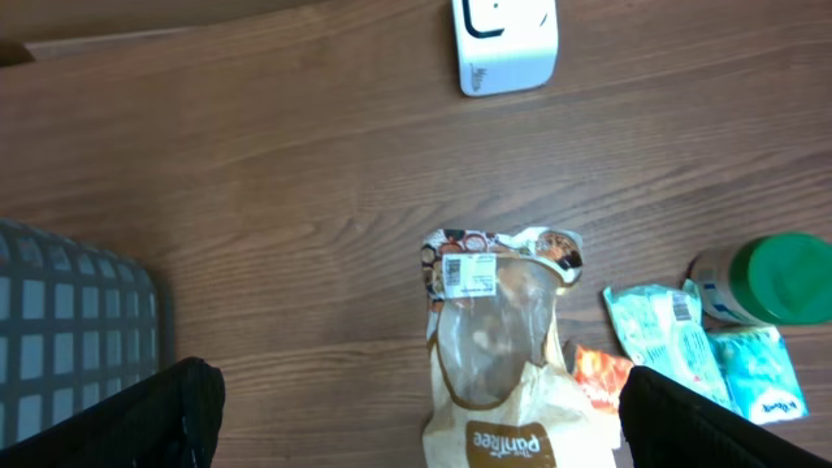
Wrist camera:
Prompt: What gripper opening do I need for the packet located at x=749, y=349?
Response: 5.0 centimetres.

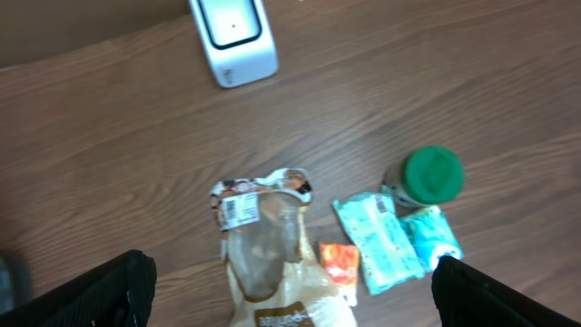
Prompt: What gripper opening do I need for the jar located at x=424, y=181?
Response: 8.7 centimetres.

